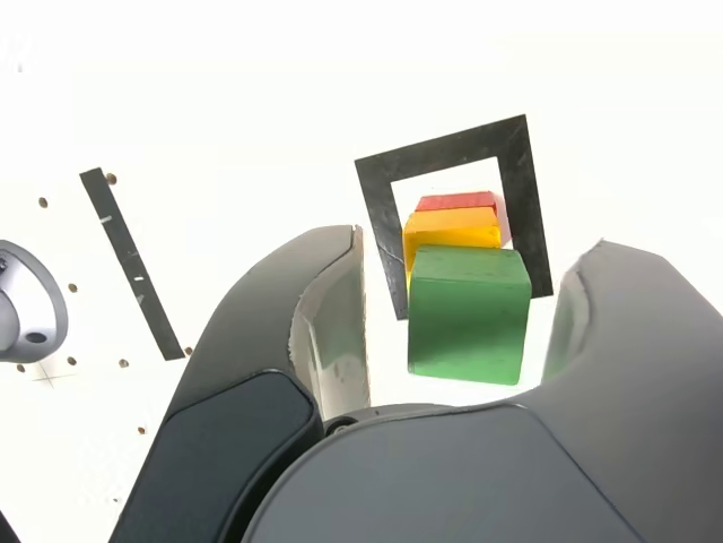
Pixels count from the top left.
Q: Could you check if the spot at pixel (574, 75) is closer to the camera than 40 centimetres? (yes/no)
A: yes
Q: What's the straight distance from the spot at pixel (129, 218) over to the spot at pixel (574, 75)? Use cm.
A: 29.1 centimetres
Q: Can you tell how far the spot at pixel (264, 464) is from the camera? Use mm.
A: 60 millimetres
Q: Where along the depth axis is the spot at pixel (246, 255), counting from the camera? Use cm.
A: 29.7 centimetres
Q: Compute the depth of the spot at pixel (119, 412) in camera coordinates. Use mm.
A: 376 millimetres
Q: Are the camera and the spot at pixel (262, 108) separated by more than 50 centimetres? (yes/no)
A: no
